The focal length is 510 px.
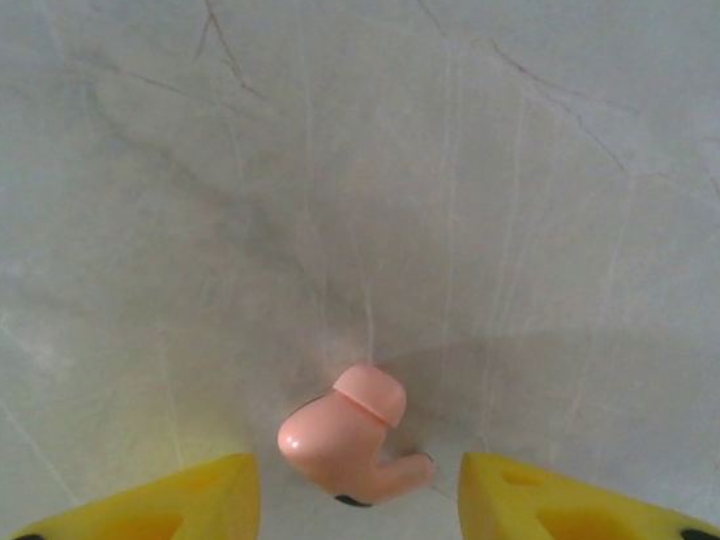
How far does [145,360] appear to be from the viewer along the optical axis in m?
0.082

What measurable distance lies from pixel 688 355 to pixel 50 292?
0.386ft

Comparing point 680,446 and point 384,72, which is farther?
point 680,446

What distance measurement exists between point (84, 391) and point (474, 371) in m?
0.068

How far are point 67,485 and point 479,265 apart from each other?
8.2 centimetres

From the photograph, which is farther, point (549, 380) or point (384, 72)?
point (549, 380)

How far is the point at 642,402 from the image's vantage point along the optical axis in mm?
107

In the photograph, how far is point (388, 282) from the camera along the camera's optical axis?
0.278ft

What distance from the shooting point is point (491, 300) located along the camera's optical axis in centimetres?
9.0

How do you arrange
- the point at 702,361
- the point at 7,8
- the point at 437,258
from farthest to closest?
the point at 702,361, the point at 437,258, the point at 7,8

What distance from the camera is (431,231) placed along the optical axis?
8.3 cm

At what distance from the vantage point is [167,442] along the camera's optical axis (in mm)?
88

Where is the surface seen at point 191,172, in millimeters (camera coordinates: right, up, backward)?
(-24, 14, -72)

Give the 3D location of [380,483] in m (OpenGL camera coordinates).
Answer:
(0.003, -0.037, -0.087)

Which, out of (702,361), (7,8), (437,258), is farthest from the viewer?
(702,361)

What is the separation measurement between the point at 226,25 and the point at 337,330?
48mm

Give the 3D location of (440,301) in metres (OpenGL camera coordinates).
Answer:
(0.014, -0.006, -0.088)

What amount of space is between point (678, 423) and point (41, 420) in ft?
0.415

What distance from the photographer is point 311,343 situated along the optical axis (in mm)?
86

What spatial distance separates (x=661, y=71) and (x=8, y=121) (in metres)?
0.094

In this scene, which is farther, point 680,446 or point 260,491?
point 680,446

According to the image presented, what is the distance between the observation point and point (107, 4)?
0.063m

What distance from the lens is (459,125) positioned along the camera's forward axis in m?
0.078
